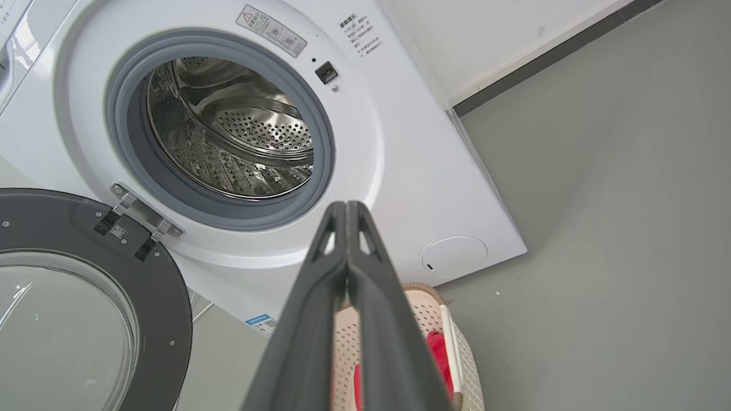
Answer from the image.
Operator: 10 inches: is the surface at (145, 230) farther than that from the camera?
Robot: yes
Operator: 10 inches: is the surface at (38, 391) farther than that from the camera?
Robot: yes
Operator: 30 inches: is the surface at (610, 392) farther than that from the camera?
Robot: no
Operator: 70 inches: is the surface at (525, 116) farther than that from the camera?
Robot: no
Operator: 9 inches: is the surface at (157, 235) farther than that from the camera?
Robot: yes
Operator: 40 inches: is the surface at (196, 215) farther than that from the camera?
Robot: no
